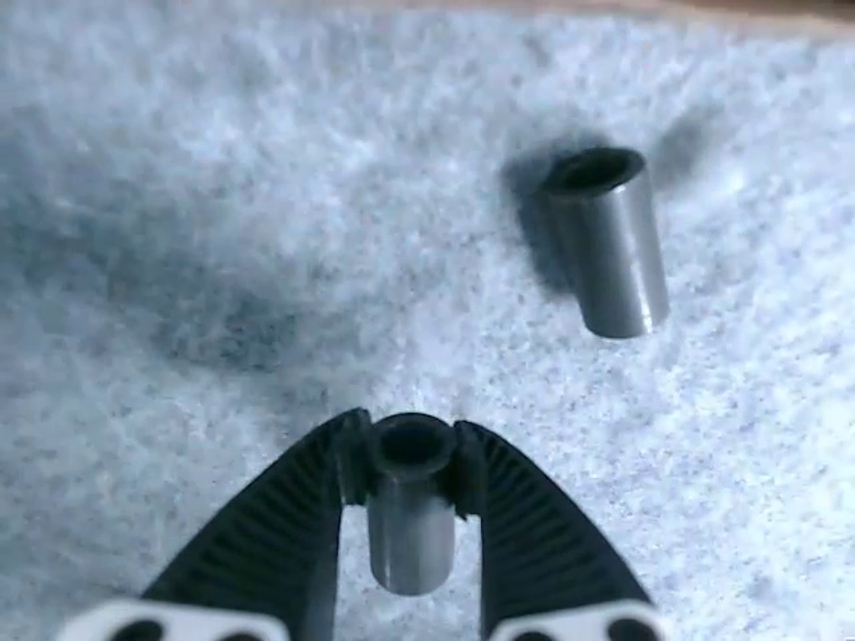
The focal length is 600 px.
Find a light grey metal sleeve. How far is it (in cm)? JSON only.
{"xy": [410, 446], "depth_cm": 11.8}
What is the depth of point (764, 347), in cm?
14.5
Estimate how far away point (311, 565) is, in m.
0.09
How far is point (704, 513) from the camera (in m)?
0.18
